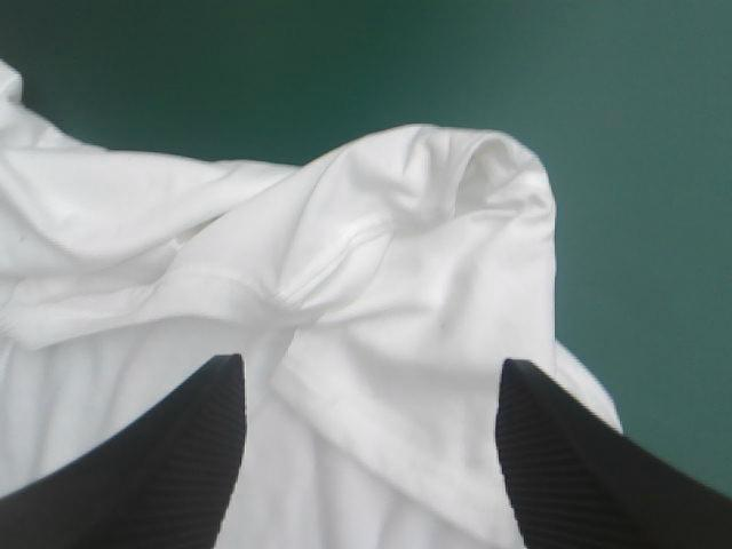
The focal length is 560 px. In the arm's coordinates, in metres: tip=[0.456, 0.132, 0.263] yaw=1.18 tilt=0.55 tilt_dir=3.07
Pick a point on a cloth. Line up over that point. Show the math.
Cloth: pixel (374, 277)
Going straight down, the gripper lands at: (426, 364)
Error right in the image ≈ -0.026 m
Error up in the image ≈ 0.043 m
Image right, in the arm's axes = (cos(yaw), sin(yaw)) = (cos(1.18), sin(1.18)) = (0.381, 0.925)
Image up, in the arm's axes = (-sin(yaw), cos(yaw)) = (-0.925, 0.381)
Move = error right × image right + error up × image up = -0.026 × (0.381, 0.925) + 0.043 × (-0.925, 0.381) = (-0.050, -0.008) m
New position = tip + move = (0.456, 0.132) + (-0.050, -0.008) = (0.406, 0.124) m
Length of the move = √((-0.050)² + (-0.008)²) = 0.051 m
Lined up already (within 0.02 m)? 0.051 ≥ 0.02, so no
